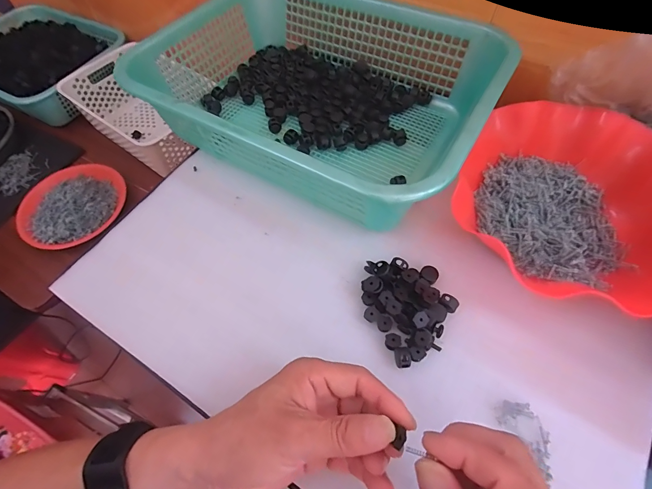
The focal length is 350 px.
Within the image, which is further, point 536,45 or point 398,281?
point 536,45

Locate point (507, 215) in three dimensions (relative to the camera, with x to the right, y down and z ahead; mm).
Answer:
(182, -29, 358)

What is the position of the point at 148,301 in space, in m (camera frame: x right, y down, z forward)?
(-0.200, 0.064, 0.384)

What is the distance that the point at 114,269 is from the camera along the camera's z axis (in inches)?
14.89

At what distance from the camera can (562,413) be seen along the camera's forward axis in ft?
0.946

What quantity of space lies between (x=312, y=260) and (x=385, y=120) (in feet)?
0.673

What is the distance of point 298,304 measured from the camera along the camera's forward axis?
37.6 centimetres

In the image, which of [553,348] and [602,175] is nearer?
[553,348]

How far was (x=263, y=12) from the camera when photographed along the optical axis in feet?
1.653

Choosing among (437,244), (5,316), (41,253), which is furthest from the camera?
(5,316)

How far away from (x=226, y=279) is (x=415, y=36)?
388mm

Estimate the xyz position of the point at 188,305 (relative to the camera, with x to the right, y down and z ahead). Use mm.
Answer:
(-156, 69, 389)

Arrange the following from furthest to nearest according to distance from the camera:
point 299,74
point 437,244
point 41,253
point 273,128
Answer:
point 41,253
point 299,74
point 273,128
point 437,244

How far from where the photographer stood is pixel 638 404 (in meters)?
0.292

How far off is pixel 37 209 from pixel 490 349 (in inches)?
30.94

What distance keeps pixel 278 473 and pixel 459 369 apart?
17.8cm

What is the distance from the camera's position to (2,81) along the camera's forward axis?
80.7cm

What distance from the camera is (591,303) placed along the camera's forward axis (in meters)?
0.325

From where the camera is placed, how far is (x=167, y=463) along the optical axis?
8.81 inches

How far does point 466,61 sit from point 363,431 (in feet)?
1.409

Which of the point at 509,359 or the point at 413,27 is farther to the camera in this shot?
the point at 413,27

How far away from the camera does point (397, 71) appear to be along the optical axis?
19.13 inches

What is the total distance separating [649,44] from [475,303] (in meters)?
0.266
